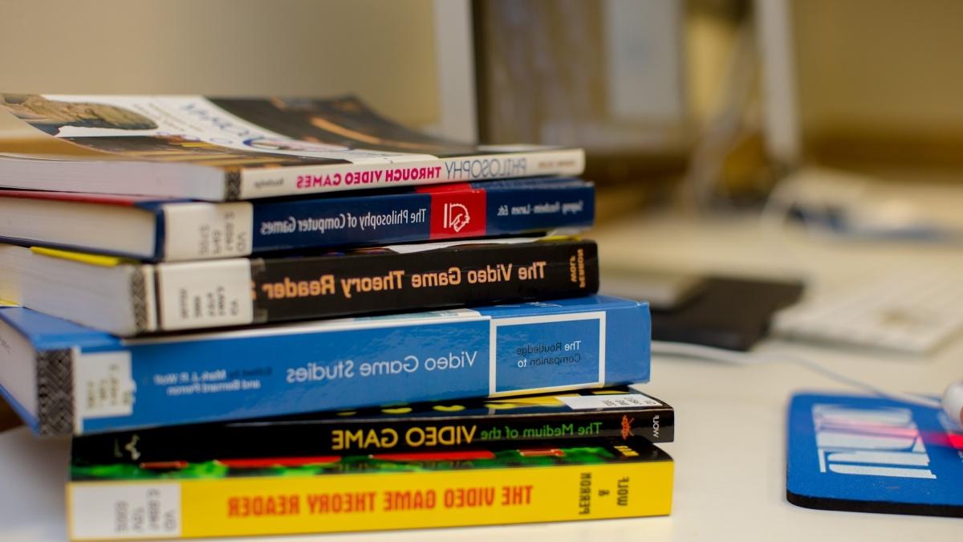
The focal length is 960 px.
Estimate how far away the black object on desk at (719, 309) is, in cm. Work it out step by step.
Endpoints: (652, 339), (804, 283)
Real span ≈ 13.9 cm
Span in the image = √((804 - 652)² + (339 - 283)²) = 162 px
Depth = focal length · real span / span in the image = 960 · 13.9 / 162 = 82.4 cm
